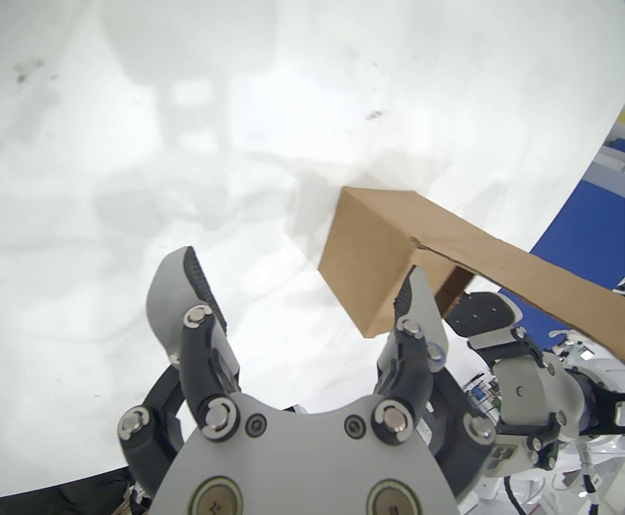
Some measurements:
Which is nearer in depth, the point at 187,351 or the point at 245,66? The point at 187,351.
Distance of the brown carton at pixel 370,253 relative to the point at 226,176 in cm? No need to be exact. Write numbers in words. Ten centimetres.
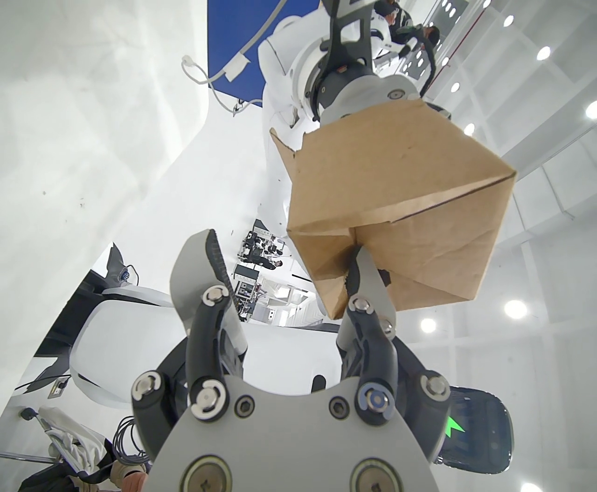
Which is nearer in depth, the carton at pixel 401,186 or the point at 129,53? The carton at pixel 401,186.
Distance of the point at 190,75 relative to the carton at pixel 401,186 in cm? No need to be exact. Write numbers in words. Forty-seven centimetres.
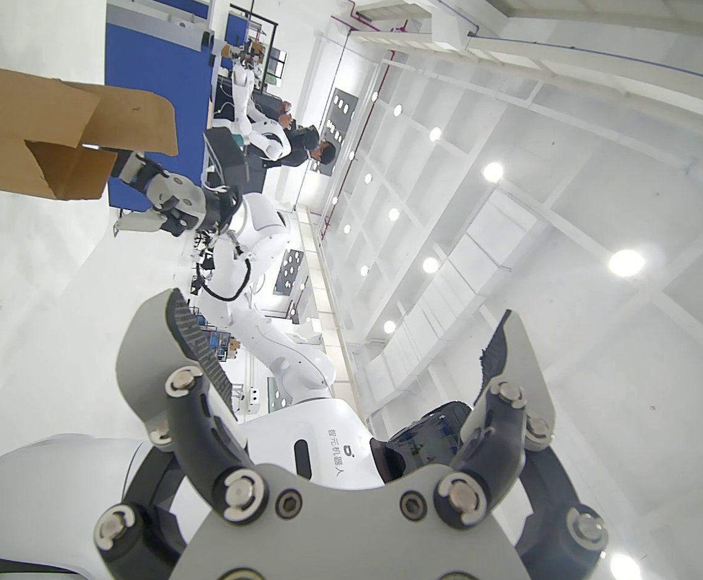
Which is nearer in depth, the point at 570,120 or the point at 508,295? The point at 570,120.
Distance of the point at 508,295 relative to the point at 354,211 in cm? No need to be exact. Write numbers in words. Five hundred twelve centimetres.
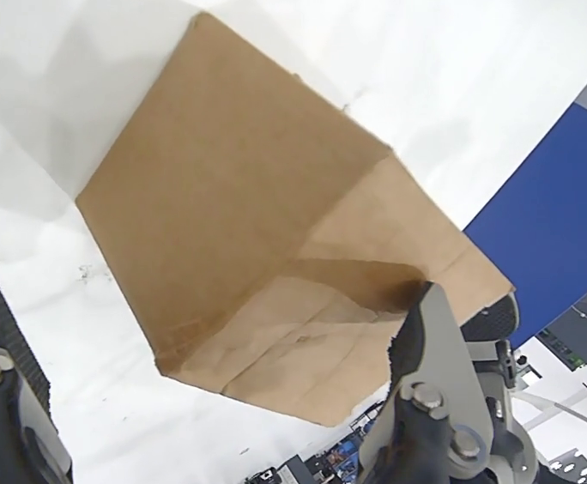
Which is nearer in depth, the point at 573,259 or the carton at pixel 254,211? The carton at pixel 254,211.
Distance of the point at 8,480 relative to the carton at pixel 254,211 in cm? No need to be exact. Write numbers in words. Eight centimetres.
